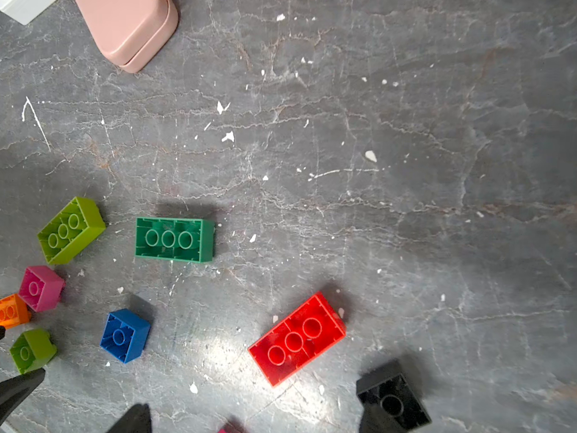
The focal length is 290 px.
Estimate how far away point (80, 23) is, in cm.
28.6
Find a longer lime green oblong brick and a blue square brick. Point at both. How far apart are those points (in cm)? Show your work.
Longer lime green oblong brick: pixel (75, 227), depth ≈ 26.7 cm
Blue square brick: pixel (126, 327), depth ≈ 25.6 cm
Difference in the image plane ≈ 10.0 cm
Depth difference = 26.7 - 25.6 = 1.1 cm
Distance = √(difference in the image plane² + depth difference²) = √(10.0² + 1.1²) = 10.1 cm
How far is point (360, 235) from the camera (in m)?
0.21
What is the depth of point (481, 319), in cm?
18.3
